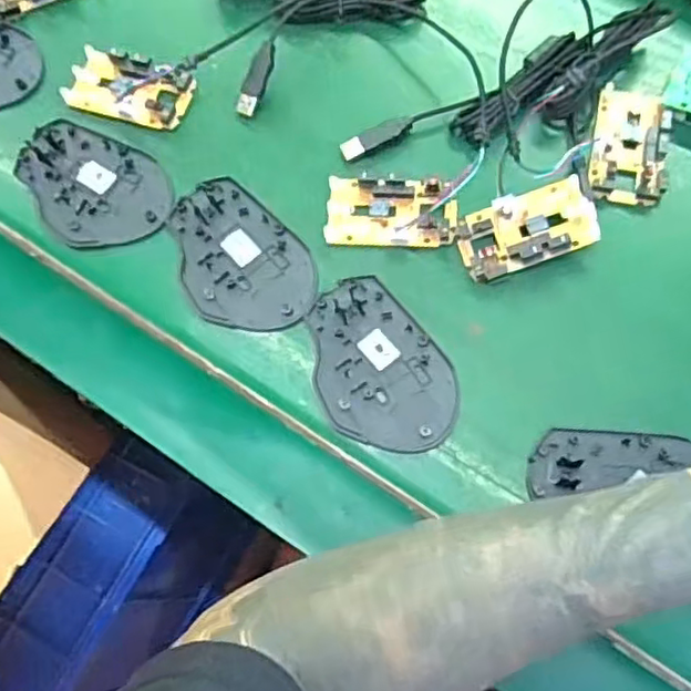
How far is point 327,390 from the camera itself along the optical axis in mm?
409

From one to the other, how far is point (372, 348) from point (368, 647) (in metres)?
0.182

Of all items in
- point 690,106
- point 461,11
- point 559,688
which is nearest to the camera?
point 559,688

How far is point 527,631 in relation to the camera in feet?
0.903

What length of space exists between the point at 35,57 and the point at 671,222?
444 mm

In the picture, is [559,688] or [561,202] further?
[561,202]

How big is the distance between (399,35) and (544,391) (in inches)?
10.61

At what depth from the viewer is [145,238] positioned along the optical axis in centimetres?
46.0

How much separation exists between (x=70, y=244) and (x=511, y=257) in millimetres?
272

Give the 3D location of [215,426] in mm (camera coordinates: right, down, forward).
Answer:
(-71, 46, 401)

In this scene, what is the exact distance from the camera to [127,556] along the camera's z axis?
81.4 cm

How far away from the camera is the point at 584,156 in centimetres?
43.4

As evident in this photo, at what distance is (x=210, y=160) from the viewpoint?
47.4cm

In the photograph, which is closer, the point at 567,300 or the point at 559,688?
the point at 559,688

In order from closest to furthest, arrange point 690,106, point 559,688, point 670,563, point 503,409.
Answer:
point 670,563, point 559,688, point 503,409, point 690,106

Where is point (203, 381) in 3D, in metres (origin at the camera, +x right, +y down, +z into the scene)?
(-0.079, 0.021, 0.413)

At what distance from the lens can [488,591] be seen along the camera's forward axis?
0.276 meters

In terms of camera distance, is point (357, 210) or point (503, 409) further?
point (357, 210)

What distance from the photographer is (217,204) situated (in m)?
0.460

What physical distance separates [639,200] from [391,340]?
0.177m

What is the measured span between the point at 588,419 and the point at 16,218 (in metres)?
0.373

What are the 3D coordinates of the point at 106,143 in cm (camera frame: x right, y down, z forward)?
(-15.4, -13.2, 48.8)

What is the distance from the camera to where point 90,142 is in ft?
1.603
